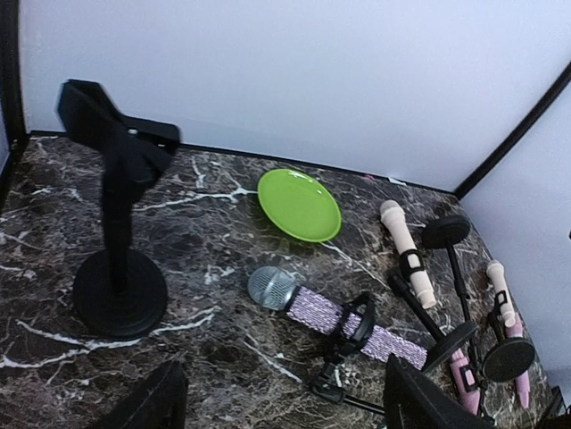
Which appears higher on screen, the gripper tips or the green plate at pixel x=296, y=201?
The green plate at pixel x=296, y=201 is higher in the 2D image.
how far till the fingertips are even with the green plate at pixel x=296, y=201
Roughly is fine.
414 mm forward.
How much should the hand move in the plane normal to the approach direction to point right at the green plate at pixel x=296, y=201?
Move the gripper 26 mm right and 98 mm down.
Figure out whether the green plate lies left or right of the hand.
Right, judging by the image.
